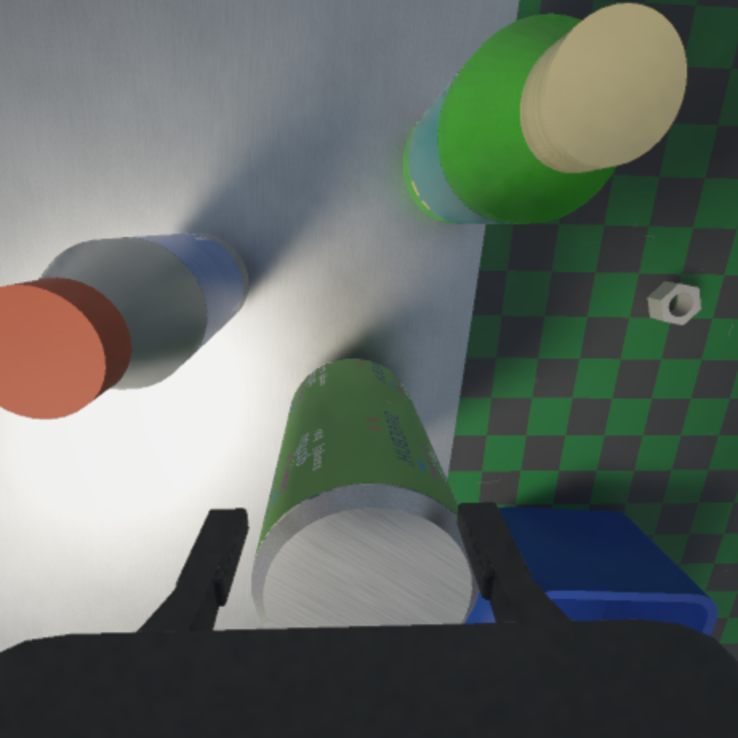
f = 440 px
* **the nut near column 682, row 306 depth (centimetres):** 23
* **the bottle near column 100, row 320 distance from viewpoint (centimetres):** 9
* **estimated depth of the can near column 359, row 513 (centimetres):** 11
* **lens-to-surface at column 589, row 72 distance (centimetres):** 9
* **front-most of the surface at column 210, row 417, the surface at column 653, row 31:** surface at column 653, row 31
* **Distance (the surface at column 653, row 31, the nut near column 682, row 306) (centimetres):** 18
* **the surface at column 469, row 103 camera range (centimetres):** 12
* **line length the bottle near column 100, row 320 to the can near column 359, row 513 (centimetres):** 8
